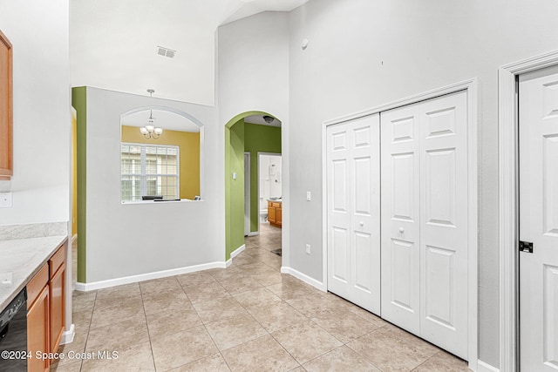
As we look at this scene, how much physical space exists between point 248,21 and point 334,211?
10.5 feet

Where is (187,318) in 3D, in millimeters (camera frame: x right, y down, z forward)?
(-934, 1346, 2762)

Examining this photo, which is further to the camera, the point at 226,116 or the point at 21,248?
the point at 226,116

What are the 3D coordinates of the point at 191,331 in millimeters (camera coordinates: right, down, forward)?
(-810, 1345, 2512)

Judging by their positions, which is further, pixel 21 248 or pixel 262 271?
pixel 262 271

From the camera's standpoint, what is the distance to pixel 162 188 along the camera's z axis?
8609 mm

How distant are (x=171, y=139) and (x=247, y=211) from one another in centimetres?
373

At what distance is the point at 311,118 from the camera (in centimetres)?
360

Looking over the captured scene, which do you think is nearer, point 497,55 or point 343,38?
point 497,55

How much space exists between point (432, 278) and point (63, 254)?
306 cm

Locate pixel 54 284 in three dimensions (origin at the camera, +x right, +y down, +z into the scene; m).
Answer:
(-1.60, 0.70, 1.94)

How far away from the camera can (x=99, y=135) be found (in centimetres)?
354

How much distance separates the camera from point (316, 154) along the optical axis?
3.53 m

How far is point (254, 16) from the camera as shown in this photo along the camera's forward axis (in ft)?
13.7

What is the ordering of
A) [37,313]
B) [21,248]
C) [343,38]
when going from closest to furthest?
1. [37,313]
2. [21,248]
3. [343,38]

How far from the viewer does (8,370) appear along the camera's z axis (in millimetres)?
1181

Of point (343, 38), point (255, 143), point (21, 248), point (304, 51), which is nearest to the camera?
point (21, 248)

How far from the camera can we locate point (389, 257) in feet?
8.59

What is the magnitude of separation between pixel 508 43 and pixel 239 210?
4481mm

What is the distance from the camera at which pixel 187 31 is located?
411 cm

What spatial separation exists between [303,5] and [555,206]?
11.8 feet

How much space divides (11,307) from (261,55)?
3.98m

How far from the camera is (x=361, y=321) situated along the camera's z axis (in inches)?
105
